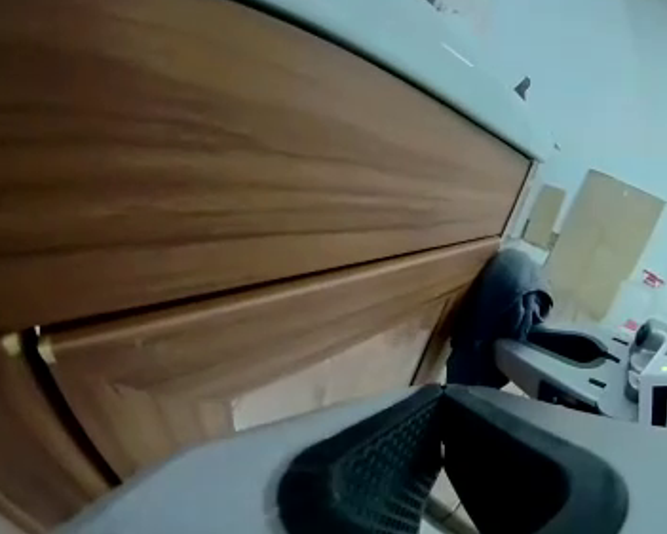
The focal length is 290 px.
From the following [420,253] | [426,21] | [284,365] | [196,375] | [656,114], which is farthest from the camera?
[656,114]

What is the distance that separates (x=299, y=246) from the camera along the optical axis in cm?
9.5

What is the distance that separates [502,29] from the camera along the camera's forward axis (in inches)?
67.57

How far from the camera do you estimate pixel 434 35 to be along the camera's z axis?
0.072 m

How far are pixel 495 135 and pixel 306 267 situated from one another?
12.3 centimetres

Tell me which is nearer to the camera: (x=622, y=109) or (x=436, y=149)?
(x=436, y=149)

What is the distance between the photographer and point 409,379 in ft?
0.823

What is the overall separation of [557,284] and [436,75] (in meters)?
2.307

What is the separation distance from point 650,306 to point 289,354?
80.78 inches

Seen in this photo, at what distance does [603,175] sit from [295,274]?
2337mm

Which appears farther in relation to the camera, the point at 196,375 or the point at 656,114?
the point at 656,114

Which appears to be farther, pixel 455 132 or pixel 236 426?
pixel 236 426

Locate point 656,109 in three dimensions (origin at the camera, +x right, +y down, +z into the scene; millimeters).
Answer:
(2106, -1112, 951)

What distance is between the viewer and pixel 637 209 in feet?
3.930

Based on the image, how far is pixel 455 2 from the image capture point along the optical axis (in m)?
2.298

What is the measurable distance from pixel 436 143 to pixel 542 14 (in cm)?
288.0

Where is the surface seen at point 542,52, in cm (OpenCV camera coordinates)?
(152.9, -176.7, 150.8)

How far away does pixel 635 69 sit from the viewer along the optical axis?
0.990m

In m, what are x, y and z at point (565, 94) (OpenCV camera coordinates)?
(1.653, -1.347, 1.453)

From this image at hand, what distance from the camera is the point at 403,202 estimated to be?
11.5 centimetres

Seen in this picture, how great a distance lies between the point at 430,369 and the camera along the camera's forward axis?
268mm

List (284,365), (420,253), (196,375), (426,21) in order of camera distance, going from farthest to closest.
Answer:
(420,253) → (284,365) → (196,375) → (426,21)

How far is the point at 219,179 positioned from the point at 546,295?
9.11 inches
